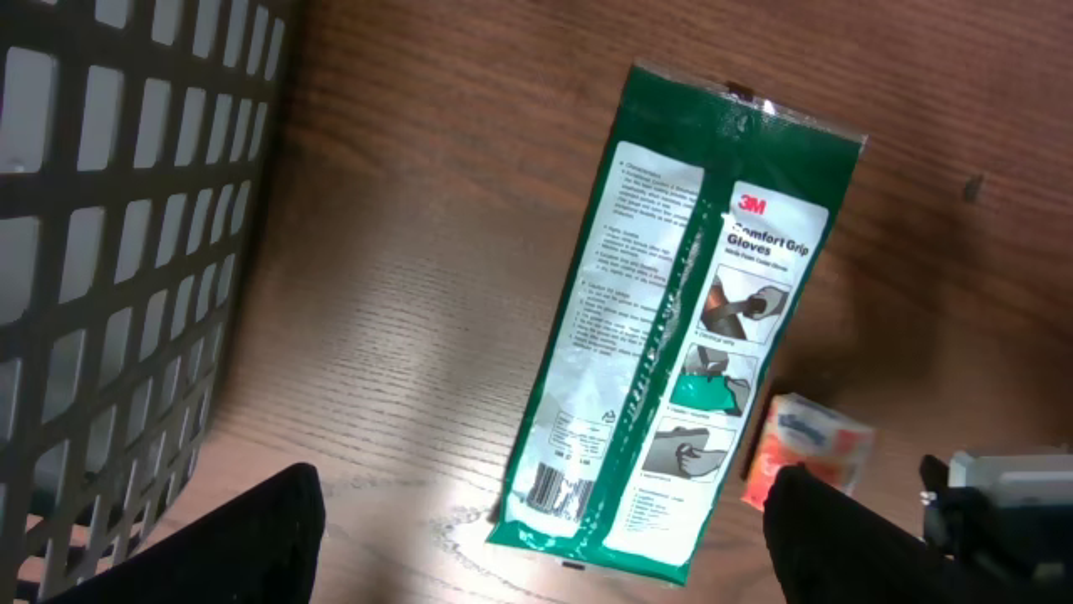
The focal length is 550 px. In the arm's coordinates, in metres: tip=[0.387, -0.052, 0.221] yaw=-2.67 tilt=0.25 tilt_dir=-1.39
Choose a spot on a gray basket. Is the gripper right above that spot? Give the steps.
Gray basket: at (139, 78)
Going straight down, the gripper lands at: (509, 275)
Offset right in the picture ≈ -0.104 m
Offset up in the picture ≈ 0.081 m
Picture right, in the arm's axes = (cos(yaw), sin(yaw)) = (cos(-2.67), sin(-2.67)) = (-0.891, -0.454)
Picture up, in the arm's axes = (-sin(yaw), cos(yaw)) = (0.454, -0.891)
Move = offset right × picture right + offset up × picture up = -0.104 × (-0.891, -0.454) + 0.081 × (0.454, -0.891) = (0.129, -0.025) m
New position = tip + move = (0.387, -0.052) + (0.129, -0.025) = (0.516, -0.077) m
Distance to move = √(0.129² + (-0.025)²) = 0.131 m
Lined up (within 0.02 m)? 0.131 ≥ 0.02, so no
